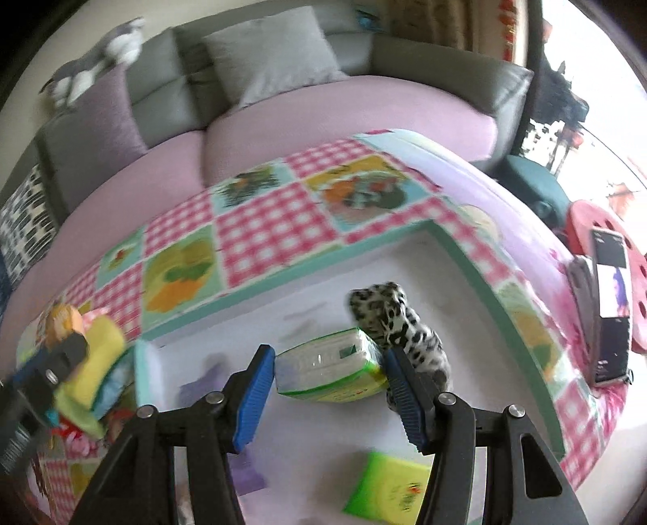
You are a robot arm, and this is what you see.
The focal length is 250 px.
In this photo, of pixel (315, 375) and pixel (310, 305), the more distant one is pixel (310, 305).
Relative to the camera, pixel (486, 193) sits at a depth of 0.251 m.
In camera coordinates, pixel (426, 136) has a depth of 0.454 m.
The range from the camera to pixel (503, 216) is 0.228 m.
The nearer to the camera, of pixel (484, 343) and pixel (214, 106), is pixel (484, 343).
